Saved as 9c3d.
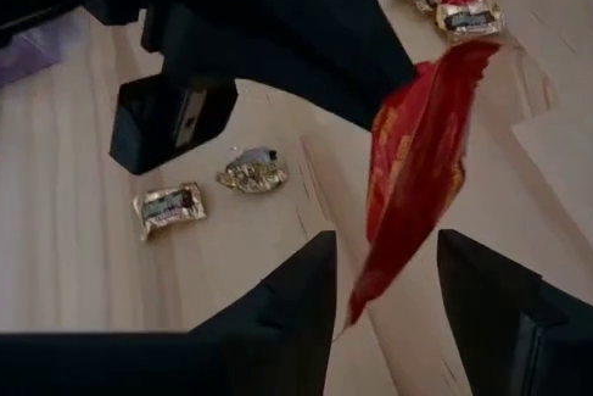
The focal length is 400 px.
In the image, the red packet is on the right.
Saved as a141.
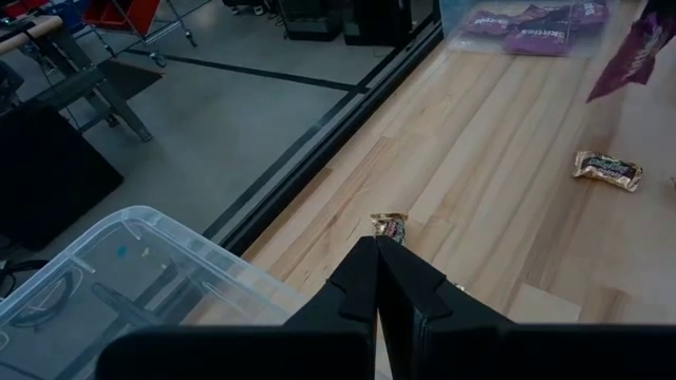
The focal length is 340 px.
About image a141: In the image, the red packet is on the right.
